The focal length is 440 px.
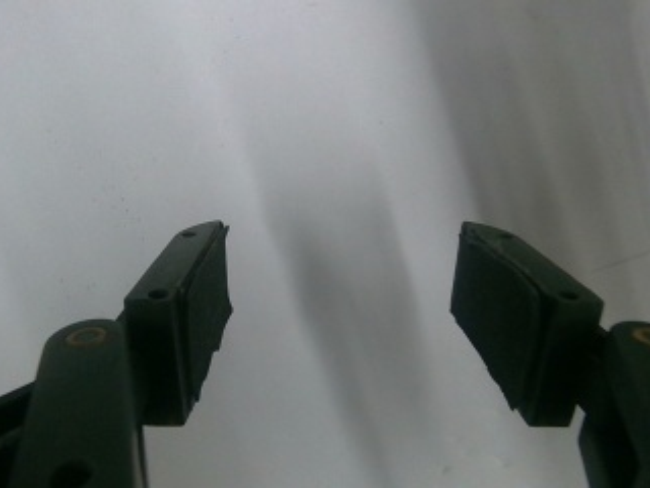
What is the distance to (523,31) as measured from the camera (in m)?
0.124

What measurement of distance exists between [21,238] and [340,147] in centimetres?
10.8

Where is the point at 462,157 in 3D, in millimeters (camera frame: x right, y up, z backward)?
(40, 25, -131)

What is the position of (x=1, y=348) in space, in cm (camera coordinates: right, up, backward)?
(-11.3, -3.6, -14.8)

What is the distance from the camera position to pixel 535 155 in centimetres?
13.0

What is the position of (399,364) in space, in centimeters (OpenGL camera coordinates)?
(2.4, -3.9, -14.4)

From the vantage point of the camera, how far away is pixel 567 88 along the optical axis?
0.414 feet

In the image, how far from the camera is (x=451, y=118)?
12.9 cm

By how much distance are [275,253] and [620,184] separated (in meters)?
0.104

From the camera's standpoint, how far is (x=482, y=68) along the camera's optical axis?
0.126 m

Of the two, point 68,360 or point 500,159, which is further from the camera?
point 500,159

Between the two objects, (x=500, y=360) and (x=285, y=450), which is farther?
(x=285, y=450)

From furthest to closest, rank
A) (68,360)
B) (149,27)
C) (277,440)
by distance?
1. (277,440)
2. (149,27)
3. (68,360)

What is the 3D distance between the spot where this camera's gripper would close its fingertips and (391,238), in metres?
0.030

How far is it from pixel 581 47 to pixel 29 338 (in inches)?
7.65

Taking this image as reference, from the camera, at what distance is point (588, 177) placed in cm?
13.1

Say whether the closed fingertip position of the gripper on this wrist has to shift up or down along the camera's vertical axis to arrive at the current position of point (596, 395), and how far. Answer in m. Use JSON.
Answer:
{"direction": "down", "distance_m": 0.017}

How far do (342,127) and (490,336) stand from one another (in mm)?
73

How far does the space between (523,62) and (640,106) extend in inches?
1.39

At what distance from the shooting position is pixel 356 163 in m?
0.132

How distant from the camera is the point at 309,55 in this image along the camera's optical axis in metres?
0.126

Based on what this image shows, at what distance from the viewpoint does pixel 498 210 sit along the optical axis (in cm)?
13.4

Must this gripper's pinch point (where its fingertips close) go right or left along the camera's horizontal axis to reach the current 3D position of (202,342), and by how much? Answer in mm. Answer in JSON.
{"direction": "left", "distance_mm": 27}

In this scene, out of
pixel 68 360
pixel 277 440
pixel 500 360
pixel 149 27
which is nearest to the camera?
pixel 68 360

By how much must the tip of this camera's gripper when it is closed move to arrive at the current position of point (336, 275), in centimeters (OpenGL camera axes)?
(-0.1, -0.3, -2.6)

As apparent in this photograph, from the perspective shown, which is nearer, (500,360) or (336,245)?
(500,360)

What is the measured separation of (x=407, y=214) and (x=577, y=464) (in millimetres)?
102
